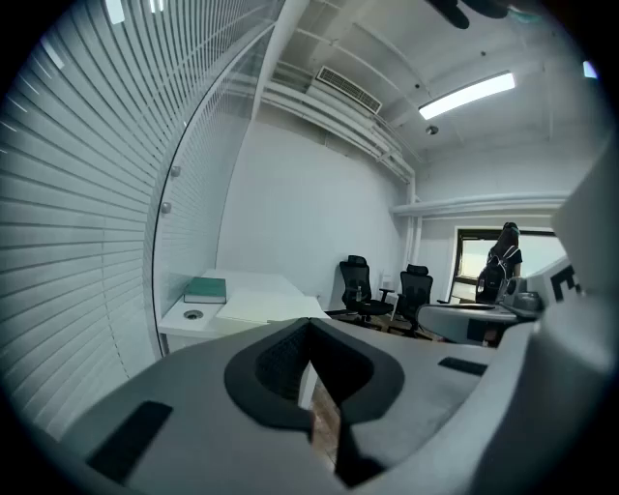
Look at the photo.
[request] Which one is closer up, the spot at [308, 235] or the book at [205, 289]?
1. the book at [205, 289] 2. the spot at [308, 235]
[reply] 1
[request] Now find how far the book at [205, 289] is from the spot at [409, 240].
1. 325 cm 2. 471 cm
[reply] 1
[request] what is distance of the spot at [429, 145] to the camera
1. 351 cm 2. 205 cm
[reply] 2
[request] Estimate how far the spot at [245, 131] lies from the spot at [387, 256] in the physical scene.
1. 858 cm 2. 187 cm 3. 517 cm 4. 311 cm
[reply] 4
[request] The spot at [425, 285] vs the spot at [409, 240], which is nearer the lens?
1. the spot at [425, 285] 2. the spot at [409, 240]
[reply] 1
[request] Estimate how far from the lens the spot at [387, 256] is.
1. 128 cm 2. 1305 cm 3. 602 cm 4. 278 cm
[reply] 4
